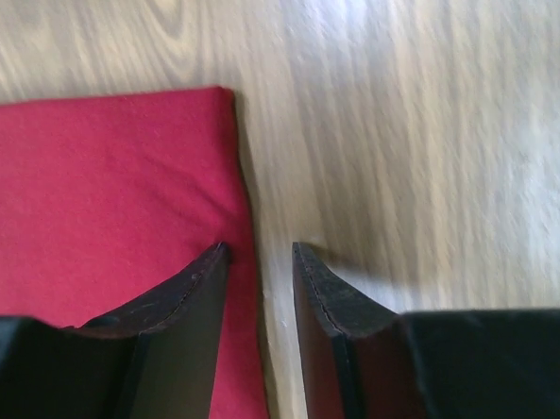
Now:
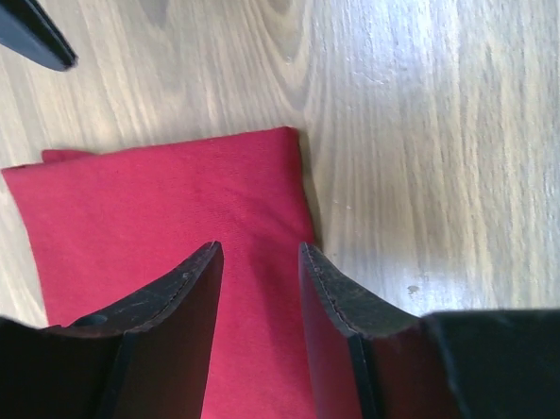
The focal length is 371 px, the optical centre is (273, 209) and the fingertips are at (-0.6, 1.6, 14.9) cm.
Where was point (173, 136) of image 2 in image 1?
[45, 86]
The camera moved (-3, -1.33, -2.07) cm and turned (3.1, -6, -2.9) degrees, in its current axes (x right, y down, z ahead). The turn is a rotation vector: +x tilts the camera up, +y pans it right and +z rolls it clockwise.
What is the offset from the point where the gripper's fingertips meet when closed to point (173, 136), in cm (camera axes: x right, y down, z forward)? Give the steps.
Match in image 1: (45, 86)
Lens distortion: small
Without the rotation = (45, 86) rotated by (-3.1, 6, 2.9) degrees = (104, 104)
Disparity in x = 104 - 173 = -69 px
Pixels from centre = 104 - 273 = -169 px
Depth = (focal length * move right - pixels from centre * move ahead) / disparity = (371 * (-3) - (-169) * (-2.07)) / (-69) = (-1113 - 349.83) / (-69) = -1462.83 / (-69) = 21.2 cm
Right of the camera = (x - centre x) * depth / focal length = (173 - 273) * 21.2 / 371 = -5.7 cm
Down from the camera = (y - centre y) * depth / focal length = (136 - 209) * 21.2 / 371 = -4.2 cm
From the fingertips = (right, down, depth) - fingertips = (-5.7, -4.2, 21.2) - (-0.6, 1.6, 14.9) = (-5.1, -5.8, 6.3) cm
Would closing now pinch that exact spot? no
